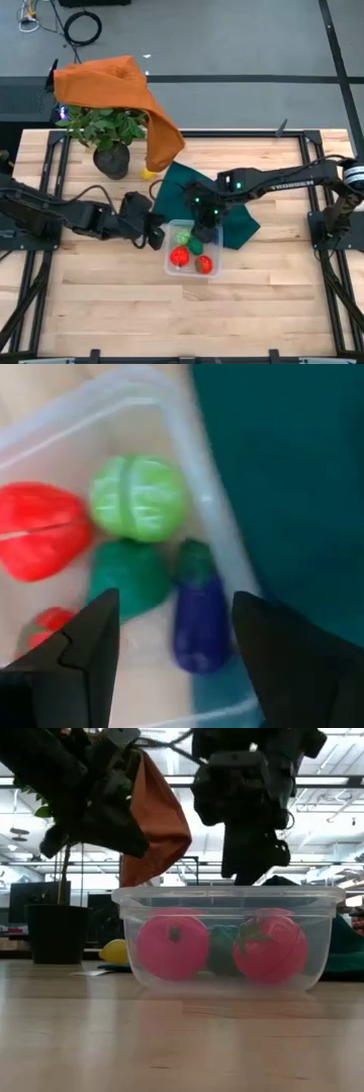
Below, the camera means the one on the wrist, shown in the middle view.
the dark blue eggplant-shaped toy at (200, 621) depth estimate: 17.4 cm
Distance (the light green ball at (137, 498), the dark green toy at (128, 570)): 3.8 cm
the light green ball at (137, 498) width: 5.2 cm
